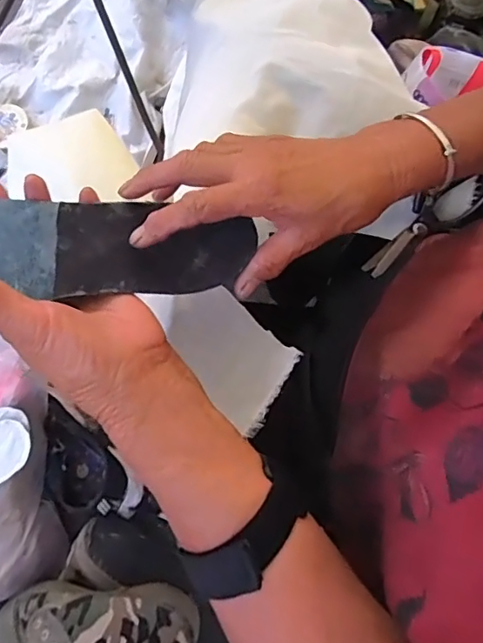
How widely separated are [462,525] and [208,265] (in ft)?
0.599

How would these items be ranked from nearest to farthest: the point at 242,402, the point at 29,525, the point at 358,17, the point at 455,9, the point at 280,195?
the point at 280,195, the point at 242,402, the point at 358,17, the point at 29,525, the point at 455,9

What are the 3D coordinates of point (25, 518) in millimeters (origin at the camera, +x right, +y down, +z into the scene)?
(-293, 249, 757)

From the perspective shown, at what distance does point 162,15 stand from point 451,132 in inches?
34.59

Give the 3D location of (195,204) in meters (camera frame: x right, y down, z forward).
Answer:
(-0.028, -0.072, 0.304)

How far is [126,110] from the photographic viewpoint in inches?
37.22

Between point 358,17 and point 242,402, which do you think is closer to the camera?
point 242,402

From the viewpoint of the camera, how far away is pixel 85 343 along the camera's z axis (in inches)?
10.74

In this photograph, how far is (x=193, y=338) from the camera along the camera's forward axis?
17.19 inches

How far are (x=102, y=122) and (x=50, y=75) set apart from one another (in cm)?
62.1

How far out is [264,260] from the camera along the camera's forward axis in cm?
33.0

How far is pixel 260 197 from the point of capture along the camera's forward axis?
1.008 feet

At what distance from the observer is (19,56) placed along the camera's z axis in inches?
38.49

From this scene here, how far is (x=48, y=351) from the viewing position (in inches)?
10.64

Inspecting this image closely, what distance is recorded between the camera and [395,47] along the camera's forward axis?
83.3 cm

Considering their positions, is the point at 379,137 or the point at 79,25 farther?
the point at 79,25

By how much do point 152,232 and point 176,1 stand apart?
2.878 ft

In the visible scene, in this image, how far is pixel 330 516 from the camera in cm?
38.7

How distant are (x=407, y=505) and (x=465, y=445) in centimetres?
4.5

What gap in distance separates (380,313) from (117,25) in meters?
0.862

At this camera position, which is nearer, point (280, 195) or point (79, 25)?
point (280, 195)

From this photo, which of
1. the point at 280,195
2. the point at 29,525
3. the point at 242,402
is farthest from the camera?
the point at 29,525

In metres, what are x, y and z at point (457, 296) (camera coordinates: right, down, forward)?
(0.128, -0.020, 0.331)
